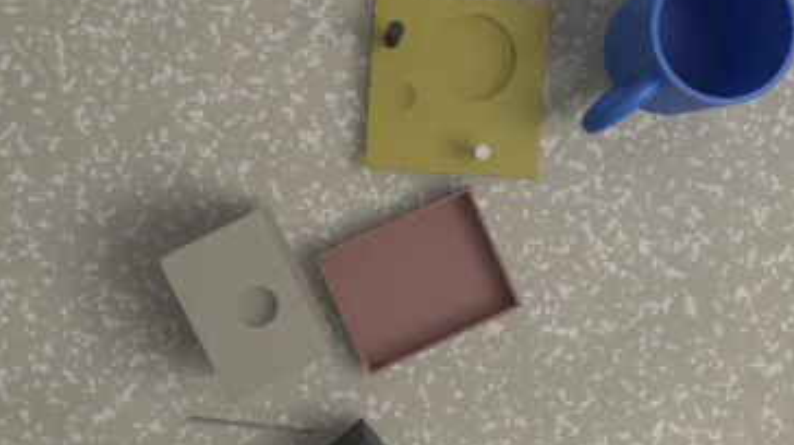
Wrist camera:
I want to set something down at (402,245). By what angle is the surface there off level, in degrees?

0

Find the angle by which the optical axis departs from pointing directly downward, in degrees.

4

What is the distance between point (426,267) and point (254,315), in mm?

106

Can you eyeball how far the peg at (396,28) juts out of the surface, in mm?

41

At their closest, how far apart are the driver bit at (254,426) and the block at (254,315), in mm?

25

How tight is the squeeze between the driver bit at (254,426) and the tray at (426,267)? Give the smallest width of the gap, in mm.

41

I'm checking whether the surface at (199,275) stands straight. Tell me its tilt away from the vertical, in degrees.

90

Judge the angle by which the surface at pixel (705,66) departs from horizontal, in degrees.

0

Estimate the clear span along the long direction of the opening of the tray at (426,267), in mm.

83

